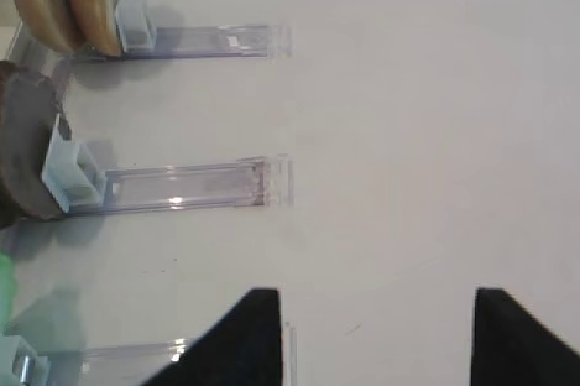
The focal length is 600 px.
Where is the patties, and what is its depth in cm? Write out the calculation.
Position in the image: (17, 155)
Edge pixels: (21, 67), (21, 218)
Span in the image = 218 - 67 = 151 px
Real span ≈ 7.2 cm
Distance from the camera = focal length × real span / span in the image = 600 × 7.2 / 151 = 28.6 cm
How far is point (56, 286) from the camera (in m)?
0.312
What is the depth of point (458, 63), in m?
0.443
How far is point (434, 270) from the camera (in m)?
0.331
